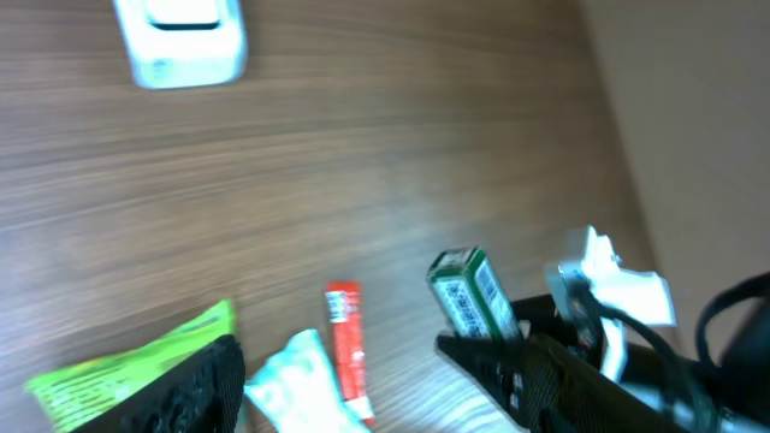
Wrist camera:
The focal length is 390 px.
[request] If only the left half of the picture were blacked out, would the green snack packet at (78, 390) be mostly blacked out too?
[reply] Yes.
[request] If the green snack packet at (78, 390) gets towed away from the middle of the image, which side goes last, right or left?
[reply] Right.
